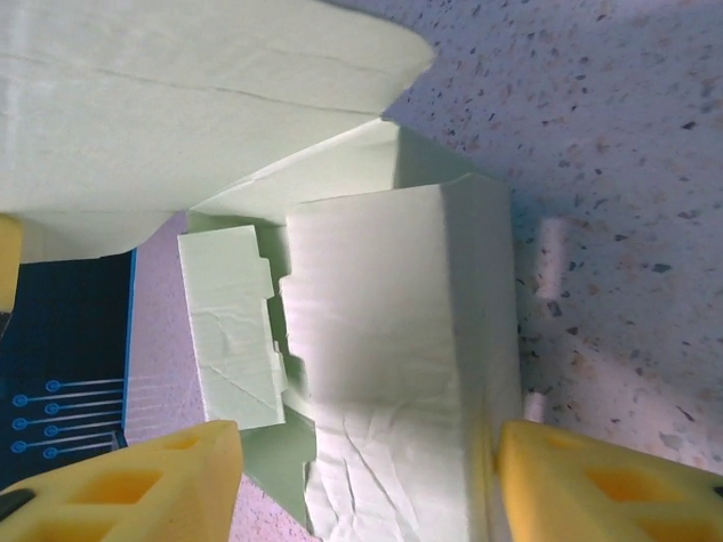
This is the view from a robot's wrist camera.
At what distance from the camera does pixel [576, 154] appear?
0.120 m

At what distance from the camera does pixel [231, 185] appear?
0.158 m

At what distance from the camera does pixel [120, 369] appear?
0.714 m

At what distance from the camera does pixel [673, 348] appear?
0.100 m

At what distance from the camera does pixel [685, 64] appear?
0.100 m

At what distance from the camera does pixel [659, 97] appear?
0.104 m

